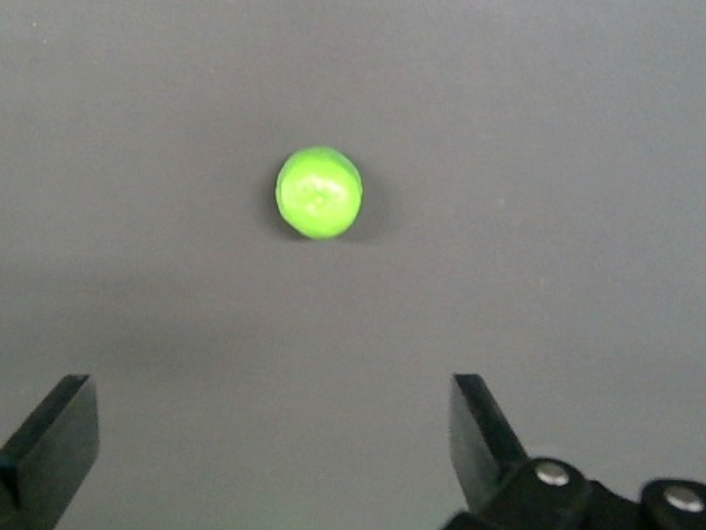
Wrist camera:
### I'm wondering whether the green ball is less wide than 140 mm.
Yes.

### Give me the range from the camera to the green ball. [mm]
495

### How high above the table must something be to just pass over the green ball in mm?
63

